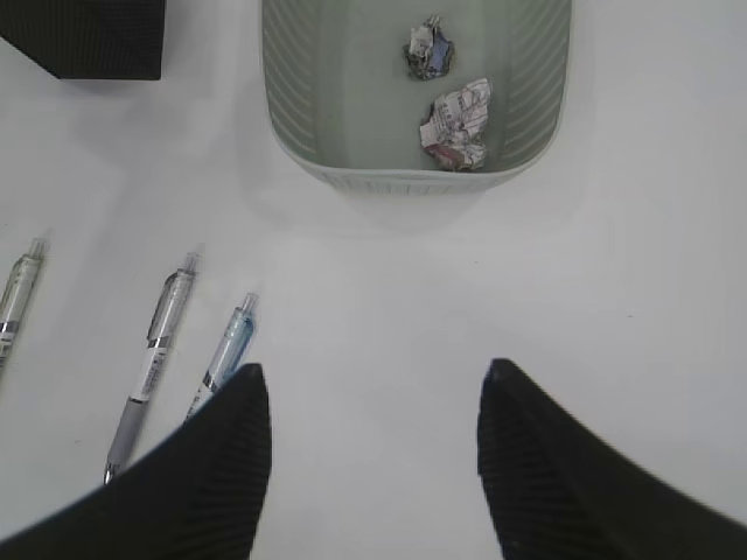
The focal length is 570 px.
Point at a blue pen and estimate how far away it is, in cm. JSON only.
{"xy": [239, 331], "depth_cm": 35.9}
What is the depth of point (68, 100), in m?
0.39
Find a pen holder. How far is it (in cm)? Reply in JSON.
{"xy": [95, 40], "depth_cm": 33.7}
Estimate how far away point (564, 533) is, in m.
0.07
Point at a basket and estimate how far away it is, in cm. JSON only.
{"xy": [346, 105], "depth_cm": 38.3}
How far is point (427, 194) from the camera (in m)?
0.34
